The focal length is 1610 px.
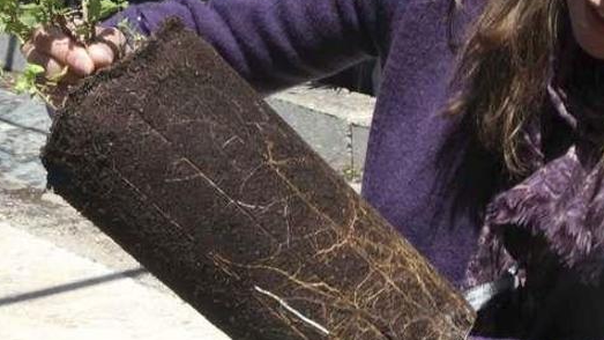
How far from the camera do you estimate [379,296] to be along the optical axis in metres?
1.78

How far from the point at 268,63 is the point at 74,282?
100 inches

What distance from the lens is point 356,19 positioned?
83.5 inches

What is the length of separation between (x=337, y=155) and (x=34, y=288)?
1787 mm

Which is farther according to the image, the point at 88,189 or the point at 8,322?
the point at 8,322

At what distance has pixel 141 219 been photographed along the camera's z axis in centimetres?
173

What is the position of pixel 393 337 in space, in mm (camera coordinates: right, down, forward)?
(101, 184, 1779)

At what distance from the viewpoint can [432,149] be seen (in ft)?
6.70

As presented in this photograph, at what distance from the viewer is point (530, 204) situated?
6.19 ft

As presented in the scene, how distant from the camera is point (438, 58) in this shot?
205 centimetres

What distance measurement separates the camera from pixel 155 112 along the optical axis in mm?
1706

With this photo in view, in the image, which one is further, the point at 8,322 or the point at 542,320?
the point at 8,322

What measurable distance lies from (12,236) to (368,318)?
331cm

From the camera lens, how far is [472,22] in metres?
2.00

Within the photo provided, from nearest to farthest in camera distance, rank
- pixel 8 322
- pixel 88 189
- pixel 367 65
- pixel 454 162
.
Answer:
pixel 88 189 < pixel 454 162 < pixel 8 322 < pixel 367 65

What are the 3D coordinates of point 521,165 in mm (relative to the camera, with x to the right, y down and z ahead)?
(265, -5, 1944)

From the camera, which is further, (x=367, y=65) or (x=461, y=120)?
(x=367, y=65)

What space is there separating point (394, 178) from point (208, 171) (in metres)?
0.42

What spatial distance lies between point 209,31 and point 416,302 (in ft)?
1.66

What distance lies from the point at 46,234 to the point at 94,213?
334 centimetres

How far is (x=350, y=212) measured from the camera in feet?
5.85

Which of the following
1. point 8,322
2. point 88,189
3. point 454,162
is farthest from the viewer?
point 8,322

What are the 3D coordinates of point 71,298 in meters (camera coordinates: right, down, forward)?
(-0.64, 0.36, 4.45)
